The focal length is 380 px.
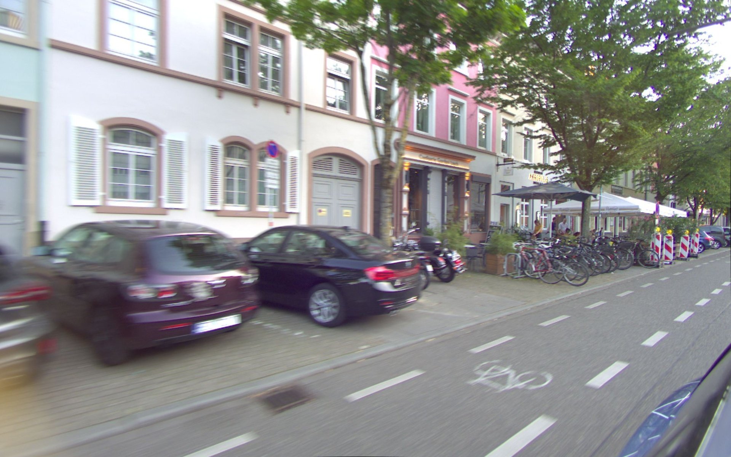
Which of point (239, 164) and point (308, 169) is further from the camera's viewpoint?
point (308, 169)

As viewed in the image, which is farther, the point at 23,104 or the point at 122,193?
the point at 122,193

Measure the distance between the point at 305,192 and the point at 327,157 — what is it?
1.55 m

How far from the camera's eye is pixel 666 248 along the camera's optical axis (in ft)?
54.1

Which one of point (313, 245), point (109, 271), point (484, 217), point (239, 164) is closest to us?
point (109, 271)

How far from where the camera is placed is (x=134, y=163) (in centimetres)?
946

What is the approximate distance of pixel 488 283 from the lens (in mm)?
9358

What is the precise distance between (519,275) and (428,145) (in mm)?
6436

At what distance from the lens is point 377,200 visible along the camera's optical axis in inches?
552

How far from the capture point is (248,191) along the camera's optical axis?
425 inches

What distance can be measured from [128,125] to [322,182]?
564 cm

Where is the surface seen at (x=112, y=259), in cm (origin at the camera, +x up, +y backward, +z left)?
(-38, -418, 274)

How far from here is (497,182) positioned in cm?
1907

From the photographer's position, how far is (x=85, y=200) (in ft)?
26.7

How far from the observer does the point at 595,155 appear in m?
15.1

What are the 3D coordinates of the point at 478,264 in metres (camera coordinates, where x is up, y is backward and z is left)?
(-1.34, -13.20, -4.11)

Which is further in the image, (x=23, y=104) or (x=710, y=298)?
(x=710, y=298)

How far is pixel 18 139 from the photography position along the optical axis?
7.59 meters

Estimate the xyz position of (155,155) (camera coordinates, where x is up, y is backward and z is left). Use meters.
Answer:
(1.62, -9.21, 5.00)

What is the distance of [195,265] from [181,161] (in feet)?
20.0

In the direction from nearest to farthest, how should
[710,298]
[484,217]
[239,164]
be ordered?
[710,298], [239,164], [484,217]

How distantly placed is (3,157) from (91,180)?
147 cm

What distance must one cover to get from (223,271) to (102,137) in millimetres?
6253
